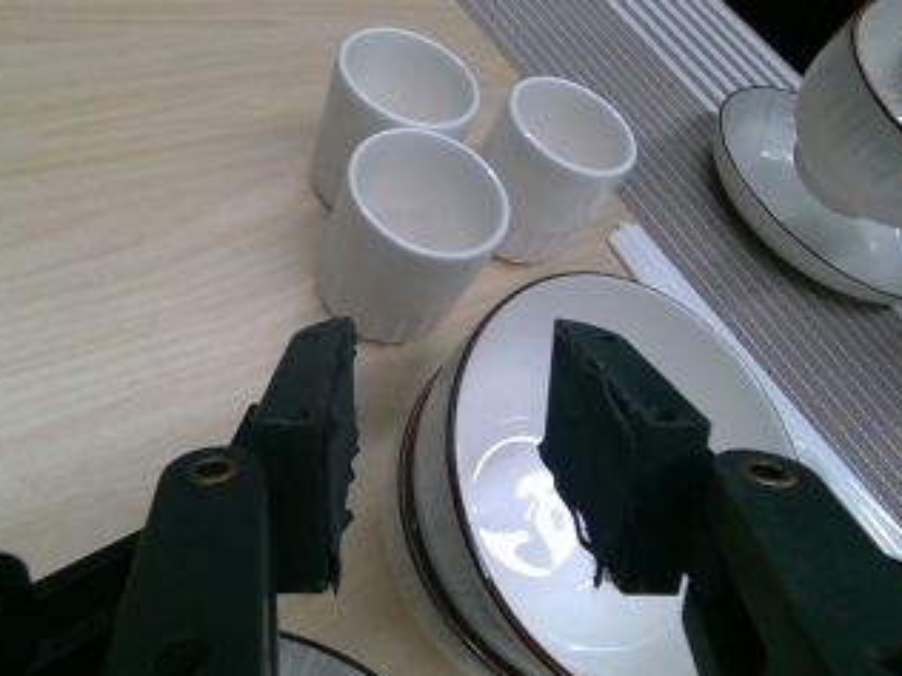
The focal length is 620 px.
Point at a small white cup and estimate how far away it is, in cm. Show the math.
Pixel: (449, 192)
Edge pixels: (380, 339), (447, 139)
Size in pixels = √((447 - 380)² + (339 - 139)²) = 211 px
True size ≈ 8.4 cm
Distance = focal length × true size / size in pixels = 620 × 8.4 / 211 = 24.7 cm
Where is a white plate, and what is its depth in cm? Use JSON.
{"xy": [889, 263], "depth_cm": 41.1}
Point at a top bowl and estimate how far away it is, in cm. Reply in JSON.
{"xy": [900, 158], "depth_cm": 26.8}
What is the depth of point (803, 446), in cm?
31.3
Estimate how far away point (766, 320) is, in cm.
35.5
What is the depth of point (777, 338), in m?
0.350
